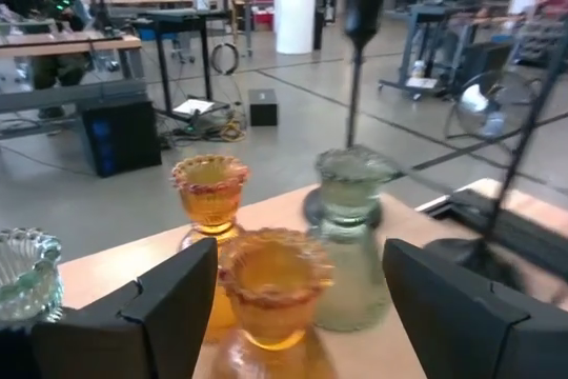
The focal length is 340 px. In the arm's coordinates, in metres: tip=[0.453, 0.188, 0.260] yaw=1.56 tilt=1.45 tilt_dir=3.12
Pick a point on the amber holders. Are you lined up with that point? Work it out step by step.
Amber holders: at (270, 283)
Spot straight below the gripper: (297, 288)
Gap right in the image ≈ -0.009 m
Gap up in the image ≈ 0.005 m
Image right, in the arm's axes = (cos(yaw), sin(yaw)) = (cos(1.56), sin(1.56)) = (0.011, 1.000)
Image up, in the arm's axes = (-sin(yaw), cos(yaw)) = (-1.000, 0.011)
Move = gap right * image right + gap up * image up = -0.009 * (0.011, 1.000) + 0.005 * (-1.000, 0.011) = (-0.005, -0.009) m
Target = tip + move = (0.453, 0.188) + (-0.005, -0.009) = (0.448, 0.179) m
Length of the move = sqrt((-0.005)^2 + (-0.009)^2) = 0.010 m
Lined up (within 0.02 m)? 0.010 < 0.02, so yes
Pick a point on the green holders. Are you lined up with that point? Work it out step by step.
Green holders: at (349, 247)
Spot straight below the gripper: (297, 288)
Gap right in the image ≈ 0.036 m
Gap up in the image ≈ 0.065 m
Image right, in the arm's axes = (cos(yaw), sin(yaw)) = (cos(1.56), sin(1.56)) = (0.011, 1.000)
Image up, in the arm's axes = (-sin(yaw), cos(yaw)) = (-1.000, 0.011)
Move = gap right * image right + gap up * image up = 0.036 * (0.011, 1.000) + 0.065 * (-1.000, 0.011) = (-0.065, 0.037) m
Target = tip + move = (0.453, 0.188) + (-0.065, 0.037) = (0.388, 0.225) m
Length of the move = sqrt((-0.065)^2 + 0.037^2) = 0.075 m
Lined up (within 0.02 m)? 0.075 >= 0.02, so no
